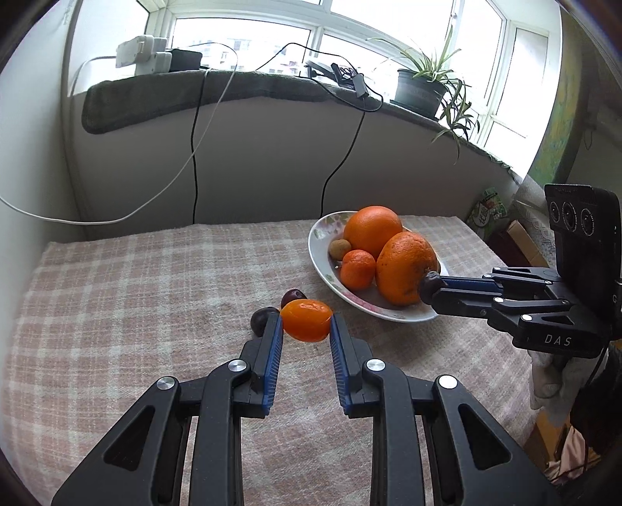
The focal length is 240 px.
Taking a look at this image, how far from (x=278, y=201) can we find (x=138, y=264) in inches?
11.19

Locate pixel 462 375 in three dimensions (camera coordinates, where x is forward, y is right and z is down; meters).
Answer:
(0.188, 0.162, 0.121)

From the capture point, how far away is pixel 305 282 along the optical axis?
0.252 m

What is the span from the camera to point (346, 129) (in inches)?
15.57

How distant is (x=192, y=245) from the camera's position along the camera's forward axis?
0.252 m

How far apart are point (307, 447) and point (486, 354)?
23.2cm

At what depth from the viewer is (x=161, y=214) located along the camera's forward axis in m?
0.361

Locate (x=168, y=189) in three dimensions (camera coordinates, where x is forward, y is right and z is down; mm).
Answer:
(339, -230, -116)

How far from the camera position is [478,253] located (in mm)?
396

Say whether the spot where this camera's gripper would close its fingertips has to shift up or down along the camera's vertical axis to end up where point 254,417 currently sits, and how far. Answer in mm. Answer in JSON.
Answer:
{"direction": "down", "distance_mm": 19}

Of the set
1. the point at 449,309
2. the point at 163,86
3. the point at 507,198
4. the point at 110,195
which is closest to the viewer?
the point at 449,309

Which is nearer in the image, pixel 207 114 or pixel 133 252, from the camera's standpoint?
pixel 133 252

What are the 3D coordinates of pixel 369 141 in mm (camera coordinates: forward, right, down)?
(431, 129, -237)

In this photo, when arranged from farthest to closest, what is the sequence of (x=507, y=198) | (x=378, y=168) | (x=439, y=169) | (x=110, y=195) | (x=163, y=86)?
1. (x=507, y=198)
2. (x=439, y=169)
3. (x=378, y=168)
4. (x=110, y=195)
5. (x=163, y=86)

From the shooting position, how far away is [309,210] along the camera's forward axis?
1.582ft

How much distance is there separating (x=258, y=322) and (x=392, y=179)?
1.555ft

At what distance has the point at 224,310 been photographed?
8.02 inches

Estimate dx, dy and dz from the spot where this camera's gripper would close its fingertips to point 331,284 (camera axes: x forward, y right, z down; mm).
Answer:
(80, 23, -12)

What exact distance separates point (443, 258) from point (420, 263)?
0.627 feet

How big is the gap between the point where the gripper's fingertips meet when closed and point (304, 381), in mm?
73

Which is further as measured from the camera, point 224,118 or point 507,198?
point 507,198

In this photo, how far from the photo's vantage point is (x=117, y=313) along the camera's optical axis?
167 mm

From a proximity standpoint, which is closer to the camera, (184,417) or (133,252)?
(184,417)

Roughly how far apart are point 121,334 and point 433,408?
22.6 cm

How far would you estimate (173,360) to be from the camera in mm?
156

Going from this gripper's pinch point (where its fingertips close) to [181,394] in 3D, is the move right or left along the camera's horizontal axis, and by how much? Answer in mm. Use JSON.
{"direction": "left", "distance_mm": 43}

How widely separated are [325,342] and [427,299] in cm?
9.5
